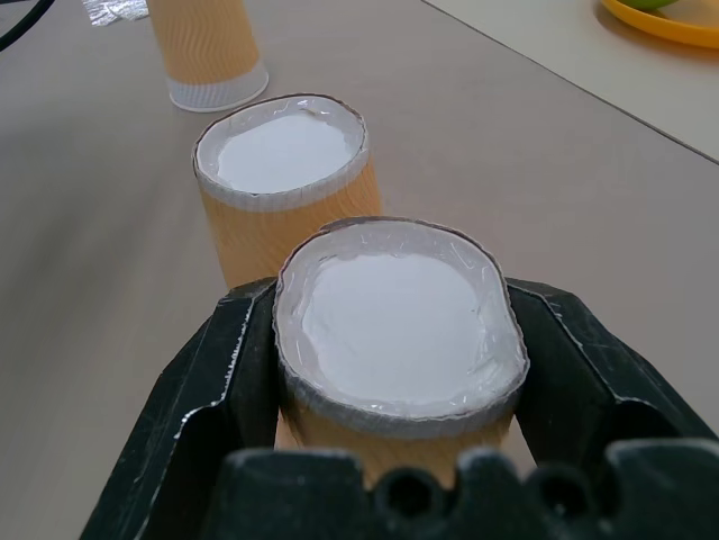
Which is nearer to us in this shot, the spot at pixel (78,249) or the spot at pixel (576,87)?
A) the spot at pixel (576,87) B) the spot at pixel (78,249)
B
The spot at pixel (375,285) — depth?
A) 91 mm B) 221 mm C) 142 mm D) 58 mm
A
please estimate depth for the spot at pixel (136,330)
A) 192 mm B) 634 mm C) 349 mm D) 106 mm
A
